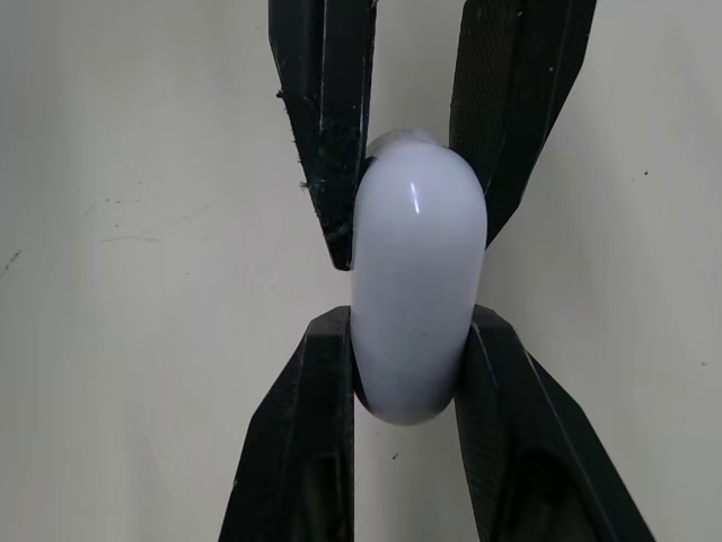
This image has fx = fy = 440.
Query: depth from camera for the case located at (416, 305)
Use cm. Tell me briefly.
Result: The case located at (416, 305) has a depth from the camera of 6.8 cm.
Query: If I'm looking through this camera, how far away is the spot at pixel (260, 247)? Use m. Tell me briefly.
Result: The depth of the spot at pixel (260, 247) is 0.182 m.
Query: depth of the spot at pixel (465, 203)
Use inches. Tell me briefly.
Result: The range from the camera to the spot at pixel (465, 203) is 2.6 in.
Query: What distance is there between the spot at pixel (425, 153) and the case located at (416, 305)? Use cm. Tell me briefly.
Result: The distance from the spot at pixel (425, 153) to the case located at (416, 305) is 2.3 cm.
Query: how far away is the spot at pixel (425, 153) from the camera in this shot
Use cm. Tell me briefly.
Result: The depth of the spot at pixel (425, 153) is 6.8 cm.
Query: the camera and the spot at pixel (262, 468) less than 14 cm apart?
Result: yes
